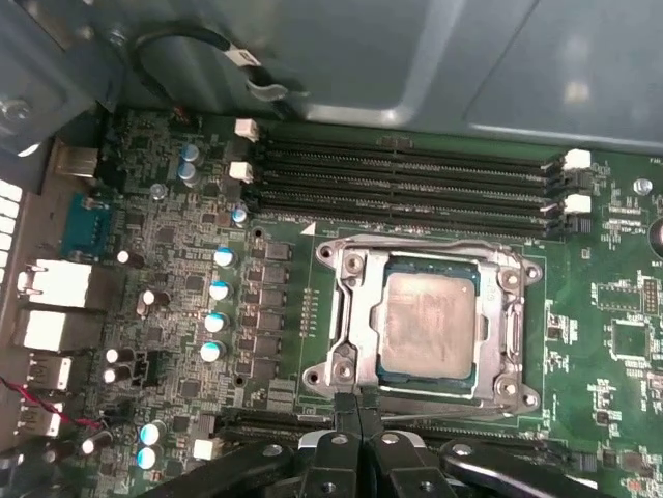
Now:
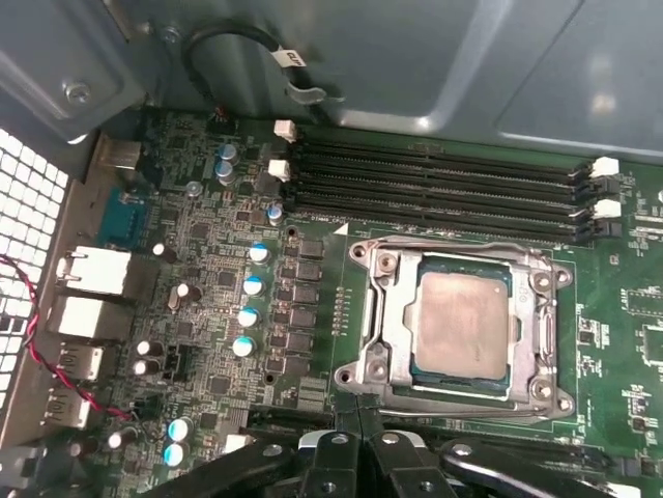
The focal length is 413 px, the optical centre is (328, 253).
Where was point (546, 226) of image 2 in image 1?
[517, 221]
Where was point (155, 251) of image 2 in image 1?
[120, 259]
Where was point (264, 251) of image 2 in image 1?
[230, 255]
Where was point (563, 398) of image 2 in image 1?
[528, 394]
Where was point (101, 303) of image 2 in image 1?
[64, 316]
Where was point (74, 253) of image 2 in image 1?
[34, 267]
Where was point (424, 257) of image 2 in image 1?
[391, 257]
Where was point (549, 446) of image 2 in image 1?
[513, 442]
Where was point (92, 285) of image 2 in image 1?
[54, 300]
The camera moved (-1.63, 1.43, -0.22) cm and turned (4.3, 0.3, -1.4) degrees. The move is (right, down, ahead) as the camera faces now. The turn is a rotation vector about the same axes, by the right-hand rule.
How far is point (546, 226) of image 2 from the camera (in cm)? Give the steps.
Same point in image 1: (517, 221)
Lens distortion: small
Without the rotation = (517, 221) rotated by (-4.3, -0.3, 1.4) degrees = (514, 257)
Shift in x = 514 - 546 = -32 px
Pixels from centre = 514 - 328 = 186 px
Depth = (focal length * move right - pixels from centre * move ahead) / shift = (413 * (-1.63) - 186 * (-0.22)) / (-32) = (-673.19 - (-40.92)) / (-32) = -632.27 / (-32) = 19.8 cm
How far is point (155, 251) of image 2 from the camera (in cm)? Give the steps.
Same point in image 1: (120, 259)
Lens distortion: small
Without the rotation = (120, 259) rotated by (-4.3, -0.3, 1.4) degrees = (116, 285)
Shift in x = 116 - 155 = -39 px
Pixels from centre = 116 - 328 = -212 px
Depth = (focal length * move right - pixels from centre * move ahead) / shift = (413 * (-1.63) - (-212) * (-0.22)) / (-39) = (-673.19 - 46.64) / (-39) = -719.83 / (-39) = 18.5 cm
